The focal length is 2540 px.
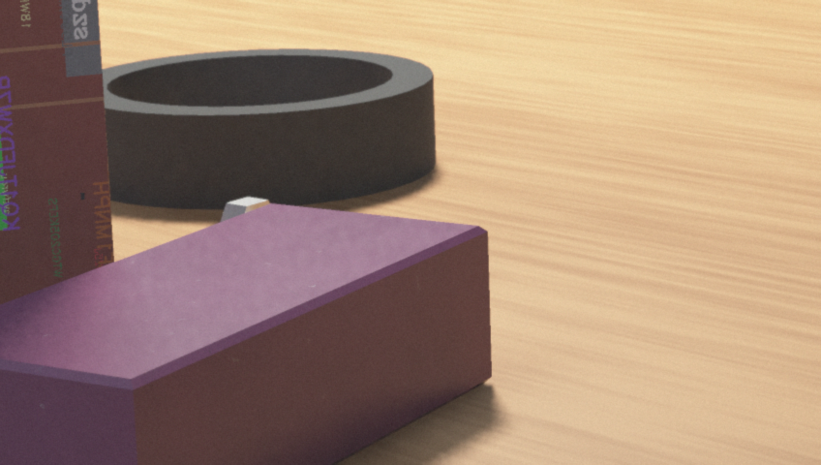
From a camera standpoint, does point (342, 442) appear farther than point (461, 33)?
No

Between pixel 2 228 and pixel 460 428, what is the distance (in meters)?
0.094

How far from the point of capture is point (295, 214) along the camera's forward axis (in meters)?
0.490

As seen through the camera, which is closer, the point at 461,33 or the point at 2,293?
the point at 2,293

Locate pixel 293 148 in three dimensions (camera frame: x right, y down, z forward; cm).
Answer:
(-2.9, -2.1, 63.2)

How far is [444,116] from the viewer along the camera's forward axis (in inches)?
29.19

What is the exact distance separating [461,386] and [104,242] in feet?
0.240

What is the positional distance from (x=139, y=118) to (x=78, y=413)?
0.819ft

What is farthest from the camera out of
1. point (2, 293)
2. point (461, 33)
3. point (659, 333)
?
point (461, 33)

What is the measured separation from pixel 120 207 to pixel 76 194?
162mm

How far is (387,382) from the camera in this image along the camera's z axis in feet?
1.478

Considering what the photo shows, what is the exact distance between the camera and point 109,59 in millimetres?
858

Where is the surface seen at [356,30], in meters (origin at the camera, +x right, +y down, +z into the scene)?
(-0.019, -0.071, 0.901)

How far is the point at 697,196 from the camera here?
2.070 feet

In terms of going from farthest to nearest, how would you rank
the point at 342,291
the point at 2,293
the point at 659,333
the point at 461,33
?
the point at 461,33
the point at 659,333
the point at 2,293
the point at 342,291

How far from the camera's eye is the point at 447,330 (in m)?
0.467

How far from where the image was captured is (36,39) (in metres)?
0.470

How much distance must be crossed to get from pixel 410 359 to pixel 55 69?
0.086 m

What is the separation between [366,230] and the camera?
1.561ft

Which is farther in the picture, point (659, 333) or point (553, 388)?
point (659, 333)

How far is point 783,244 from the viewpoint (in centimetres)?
58.1

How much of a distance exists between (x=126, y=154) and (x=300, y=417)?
0.226 metres

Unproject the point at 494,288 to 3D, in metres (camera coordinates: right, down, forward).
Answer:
(0.018, 0.012, 0.552)
